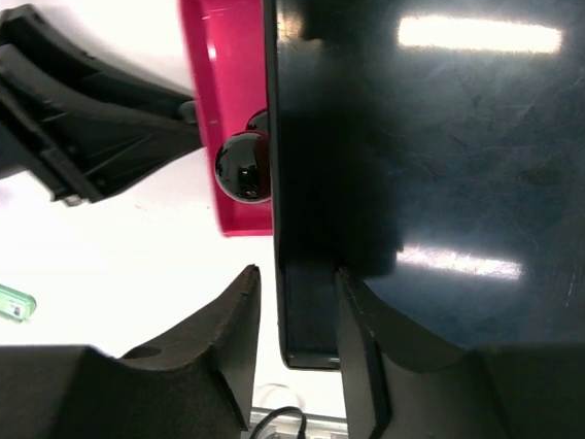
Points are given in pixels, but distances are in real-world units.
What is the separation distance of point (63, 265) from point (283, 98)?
357mm

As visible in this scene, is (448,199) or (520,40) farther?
(448,199)

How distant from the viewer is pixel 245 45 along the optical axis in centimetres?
27.5

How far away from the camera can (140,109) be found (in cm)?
27.3

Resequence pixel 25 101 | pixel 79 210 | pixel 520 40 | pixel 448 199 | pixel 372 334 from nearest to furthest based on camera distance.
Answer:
1. pixel 372 334
2. pixel 520 40
3. pixel 448 199
4. pixel 25 101
5. pixel 79 210

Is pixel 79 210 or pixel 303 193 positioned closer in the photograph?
pixel 303 193

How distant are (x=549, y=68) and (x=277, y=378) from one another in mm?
391

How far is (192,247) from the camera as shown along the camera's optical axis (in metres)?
0.37

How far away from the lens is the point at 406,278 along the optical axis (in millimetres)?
149

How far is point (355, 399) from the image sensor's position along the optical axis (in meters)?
0.09

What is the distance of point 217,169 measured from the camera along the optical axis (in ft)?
0.55

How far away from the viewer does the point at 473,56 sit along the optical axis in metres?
0.12

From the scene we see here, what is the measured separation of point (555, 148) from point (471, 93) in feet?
0.11

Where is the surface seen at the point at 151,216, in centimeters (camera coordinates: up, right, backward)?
(0.2, -12.4, -36.1)

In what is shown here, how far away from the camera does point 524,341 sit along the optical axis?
156mm

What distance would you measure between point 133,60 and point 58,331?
11.86 inches

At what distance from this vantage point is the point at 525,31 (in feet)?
0.36

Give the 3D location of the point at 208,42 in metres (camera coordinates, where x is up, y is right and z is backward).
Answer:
(0.120, -0.057, -0.274)

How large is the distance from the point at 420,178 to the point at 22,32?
0.25 meters

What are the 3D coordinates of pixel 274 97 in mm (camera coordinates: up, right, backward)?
(38, -6, -127)

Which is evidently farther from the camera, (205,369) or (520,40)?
(520,40)

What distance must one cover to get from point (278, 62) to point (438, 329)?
115 mm

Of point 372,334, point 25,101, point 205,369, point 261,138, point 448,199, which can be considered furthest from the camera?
point 25,101
